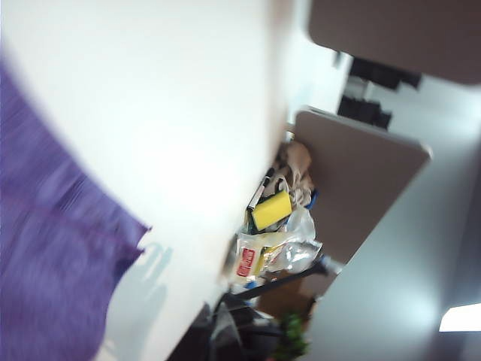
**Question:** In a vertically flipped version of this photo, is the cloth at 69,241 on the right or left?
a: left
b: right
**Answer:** a

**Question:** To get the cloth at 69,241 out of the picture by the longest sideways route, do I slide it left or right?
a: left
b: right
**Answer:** b

